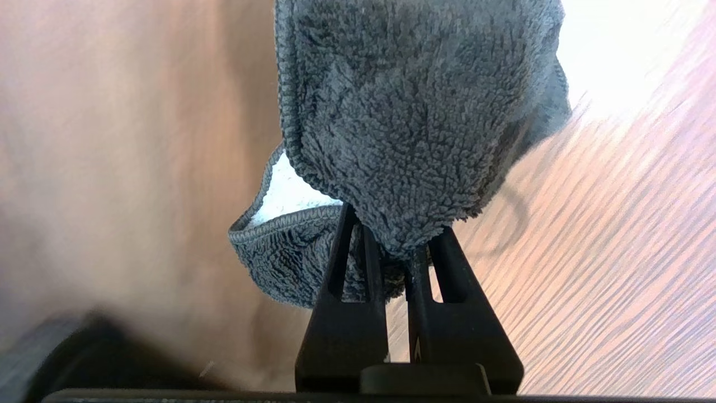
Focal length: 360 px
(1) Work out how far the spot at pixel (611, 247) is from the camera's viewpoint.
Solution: approximately 0.26 meters
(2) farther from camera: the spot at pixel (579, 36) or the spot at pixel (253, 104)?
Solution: the spot at pixel (253, 104)
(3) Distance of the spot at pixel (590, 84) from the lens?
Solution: approximately 0.21 meters
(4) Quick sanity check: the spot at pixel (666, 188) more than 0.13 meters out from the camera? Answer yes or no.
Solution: yes
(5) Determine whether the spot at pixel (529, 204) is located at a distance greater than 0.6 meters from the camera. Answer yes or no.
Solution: no
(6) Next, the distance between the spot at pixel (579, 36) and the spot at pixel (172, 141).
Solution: approximately 0.30 meters
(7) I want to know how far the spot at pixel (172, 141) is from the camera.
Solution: approximately 0.30 meters
